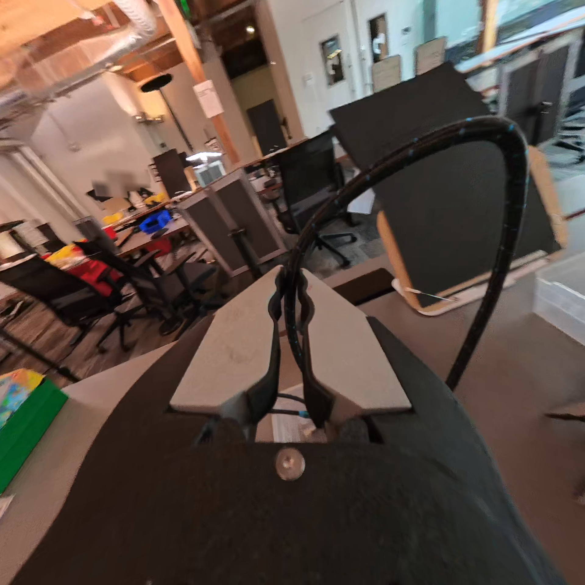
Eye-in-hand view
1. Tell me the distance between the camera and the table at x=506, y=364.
Around 44cm.
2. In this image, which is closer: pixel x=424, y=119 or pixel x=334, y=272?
Pixel x=424, y=119.
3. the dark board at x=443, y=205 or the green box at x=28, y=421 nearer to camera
The dark board.
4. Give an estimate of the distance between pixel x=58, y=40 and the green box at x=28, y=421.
Around 576cm.
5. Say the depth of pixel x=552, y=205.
Around 47cm.
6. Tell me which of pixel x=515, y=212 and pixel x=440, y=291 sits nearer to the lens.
Pixel x=515, y=212.
